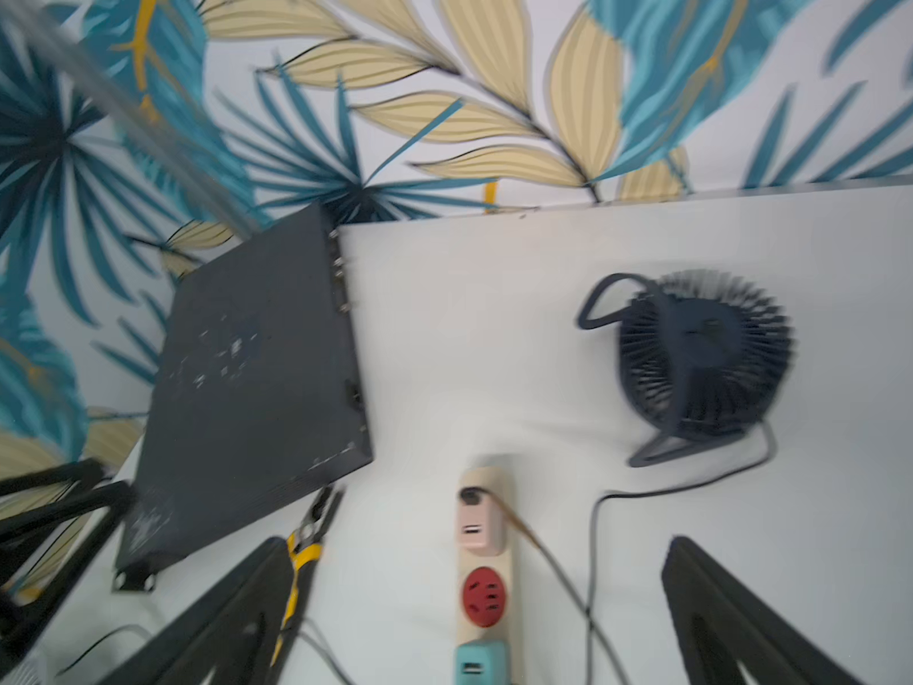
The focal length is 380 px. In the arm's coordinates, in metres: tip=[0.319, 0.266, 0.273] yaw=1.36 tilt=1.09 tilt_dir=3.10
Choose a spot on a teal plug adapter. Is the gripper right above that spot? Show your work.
Teal plug adapter: pixel (483, 655)
Spot straight below the gripper: (578, 600)
Error right in the image ≈ -0.061 m
Error up in the image ≈ -0.030 m
Image right, in the arm's axes = (cos(yaw), sin(yaw)) = (cos(1.36), sin(1.36)) = (0.209, 0.978)
Image up, in the arm's axes = (-sin(yaw), cos(yaw)) = (-0.978, 0.209)
Move = error right × image right + error up × image up = -0.061 × (0.209, 0.978) + (-0.030) × (-0.978, 0.209) = (0.017, -0.066) m
New position = tip + move = (0.319, 0.266) + (0.017, -0.066) = (0.336, 0.200) m
Length of the move = √(0.017² + (-0.066)²) = 0.068 m
Lined up (within 0.02 m)? 0.068 ≥ 0.02, so no
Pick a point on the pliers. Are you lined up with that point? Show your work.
Pliers: pixel (304, 540)
Spot straight below the gripper: (578, 600)
Error right in the image ≈ -0.264 m
Error up in the image ≈ 0.047 m
Image right, in the arm's axes = (cos(yaw), sin(yaw)) = (cos(1.36), sin(1.36)) = (0.209, 0.978)
Image up, in the arm's axes = (-sin(yaw), cos(yaw)) = (-0.978, 0.209)
Move = error right × image right + error up × image up = -0.264 × (0.209, 0.978) + 0.047 × (-0.978, 0.209) = (-0.101, -0.248) m
New position = tip + move = (0.319, 0.266) + (-0.101, -0.248) = (0.218, 0.018) m
Length of the move = √((-0.101)² + (-0.248)²) = 0.268 m
Lined up (within 0.02 m)? 0.268 ≥ 0.02, so no
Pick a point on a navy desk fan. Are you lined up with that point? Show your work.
Navy desk fan: pixel (703, 331)
Spot straight below the gripper: (578, 600)
Error right in the image ≈ 0.129 m
Error up in the image ≈ 0.171 m
Image right, in the arm's axes = (cos(yaw), sin(yaw)) = (cos(1.36), sin(1.36)) = (0.209, 0.978)
Image up, in the arm's axes = (-sin(yaw), cos(yaw)) = (-0.978, 0.209)
Move = error right × image right + error up × image up = 0.129 × (0.209, 0.978) + 0.171 × (-0.978, 0.209) = (-0.140, 0.162) m
New position = tip + move = (0.319, 0.266) + (-0.140, 0.162) = (0.179, 0.428) m
Length of the move = √((-0.140)² + 0.162²) = 0.214 m
Lined up (within 0.02 m)? 0.214 ≥ 0.02, so no
